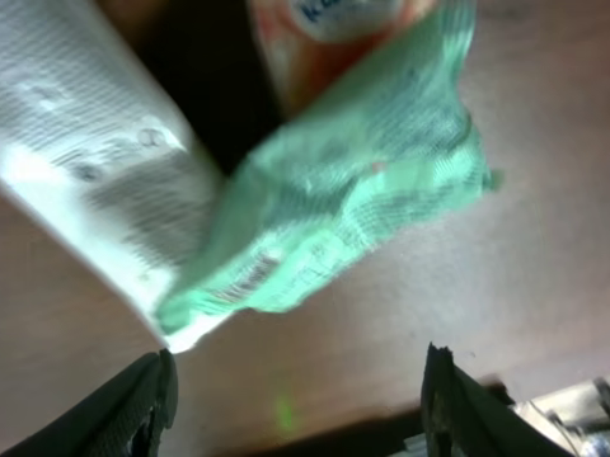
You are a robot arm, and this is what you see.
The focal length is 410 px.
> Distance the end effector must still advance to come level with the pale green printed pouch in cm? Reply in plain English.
Ignoring sideways offset, the pale green printed pouch is ahead of the fingertips along the gripper's axis by 3.8 cm.
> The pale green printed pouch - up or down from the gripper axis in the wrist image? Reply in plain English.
For the fingers to point right at the pale green printed pouch, the wrist-cam view says move up.
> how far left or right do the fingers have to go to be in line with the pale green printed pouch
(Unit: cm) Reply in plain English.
The TCP must translate sideways to align with the pale green printed pouch, by 2.4 cm right.
